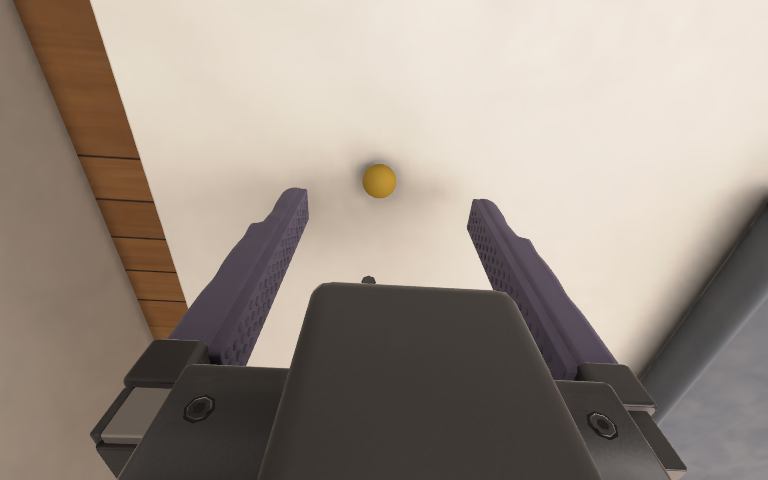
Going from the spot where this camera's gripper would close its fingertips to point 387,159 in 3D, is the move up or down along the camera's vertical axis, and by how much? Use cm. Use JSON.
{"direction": "up", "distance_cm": 3.2}

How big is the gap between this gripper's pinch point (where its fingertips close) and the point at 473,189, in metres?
0.069

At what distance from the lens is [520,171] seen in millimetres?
203

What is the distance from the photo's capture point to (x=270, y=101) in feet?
0.601

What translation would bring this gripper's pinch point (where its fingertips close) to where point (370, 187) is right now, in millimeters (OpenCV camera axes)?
(-10, -14, 22)

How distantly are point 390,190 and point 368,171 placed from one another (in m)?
0.017

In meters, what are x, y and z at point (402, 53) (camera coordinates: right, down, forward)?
(0.009, -0.095, 0.171)

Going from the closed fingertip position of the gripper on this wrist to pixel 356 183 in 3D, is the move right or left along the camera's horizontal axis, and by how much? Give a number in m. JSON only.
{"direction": "left", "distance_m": 0.020}

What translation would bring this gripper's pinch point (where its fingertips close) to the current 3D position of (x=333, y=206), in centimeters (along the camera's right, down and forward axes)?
(-3.5, -0.6, 4.8)

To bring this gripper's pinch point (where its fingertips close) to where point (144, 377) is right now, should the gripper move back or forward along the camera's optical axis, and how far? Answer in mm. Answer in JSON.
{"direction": "back", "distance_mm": 101}

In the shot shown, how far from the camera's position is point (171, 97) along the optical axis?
0.182m

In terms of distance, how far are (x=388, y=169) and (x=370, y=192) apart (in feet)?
0.054

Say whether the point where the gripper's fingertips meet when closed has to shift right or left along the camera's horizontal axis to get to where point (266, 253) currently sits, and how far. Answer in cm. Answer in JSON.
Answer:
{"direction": "left", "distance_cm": 4.2}

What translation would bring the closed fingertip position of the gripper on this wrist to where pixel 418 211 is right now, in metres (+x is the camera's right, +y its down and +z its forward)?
(0.020, -0.003, 0.049)

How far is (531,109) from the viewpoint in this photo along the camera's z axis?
185mm

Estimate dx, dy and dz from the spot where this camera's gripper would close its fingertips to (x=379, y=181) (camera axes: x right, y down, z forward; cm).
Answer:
(-0.5, -1.7, 1.9)

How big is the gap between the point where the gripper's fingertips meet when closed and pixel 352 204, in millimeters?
53

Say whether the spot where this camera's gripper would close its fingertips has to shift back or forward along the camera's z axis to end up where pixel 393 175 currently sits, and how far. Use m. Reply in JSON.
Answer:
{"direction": "forward", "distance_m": 0.024}

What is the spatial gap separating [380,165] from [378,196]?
18 mm

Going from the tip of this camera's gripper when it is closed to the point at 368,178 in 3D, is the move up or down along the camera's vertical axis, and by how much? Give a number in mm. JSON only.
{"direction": "up", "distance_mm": 19}
